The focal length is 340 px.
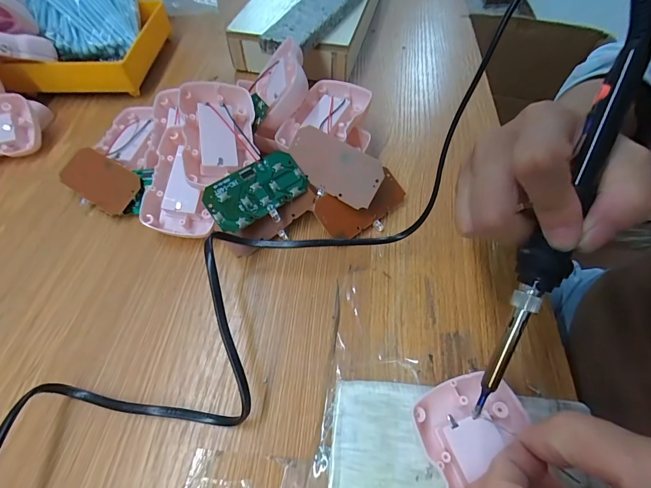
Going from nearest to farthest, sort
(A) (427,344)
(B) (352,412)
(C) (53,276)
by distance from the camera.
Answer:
1. (B) (352,412)
2. (A) (427,344)
3. (C) (53,276)

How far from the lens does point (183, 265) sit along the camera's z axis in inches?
9.86

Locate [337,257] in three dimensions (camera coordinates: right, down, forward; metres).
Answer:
(0.009, 0.010, 0.254)

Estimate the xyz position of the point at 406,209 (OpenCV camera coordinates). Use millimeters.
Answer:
(66, -28, 278)

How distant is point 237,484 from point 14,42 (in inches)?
16.52

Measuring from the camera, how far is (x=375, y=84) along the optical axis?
374 mm

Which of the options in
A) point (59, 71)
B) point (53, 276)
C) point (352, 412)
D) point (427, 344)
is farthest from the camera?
point (59, 71)

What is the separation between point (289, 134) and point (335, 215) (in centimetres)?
8.5

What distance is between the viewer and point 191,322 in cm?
22.6

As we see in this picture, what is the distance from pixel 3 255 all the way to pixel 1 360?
86 mm

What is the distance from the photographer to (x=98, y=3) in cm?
36.9

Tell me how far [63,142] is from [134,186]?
0.13 meters

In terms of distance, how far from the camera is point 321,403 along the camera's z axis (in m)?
0.20

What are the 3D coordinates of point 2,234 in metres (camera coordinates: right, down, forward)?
(-0.251, -0.008, 0.267)

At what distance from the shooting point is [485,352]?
210 millimetres

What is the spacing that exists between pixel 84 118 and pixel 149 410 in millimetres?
320

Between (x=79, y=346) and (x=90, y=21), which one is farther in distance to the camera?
(x=90, y=21)

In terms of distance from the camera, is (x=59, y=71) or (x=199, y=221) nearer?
(x=199, y=221)

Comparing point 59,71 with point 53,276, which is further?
point 59,71

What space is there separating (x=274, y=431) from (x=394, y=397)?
69 millimetres

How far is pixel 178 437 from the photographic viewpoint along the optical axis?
0.619 ft

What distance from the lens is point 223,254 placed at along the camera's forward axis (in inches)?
10.04

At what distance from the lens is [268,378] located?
20.5 centimetres
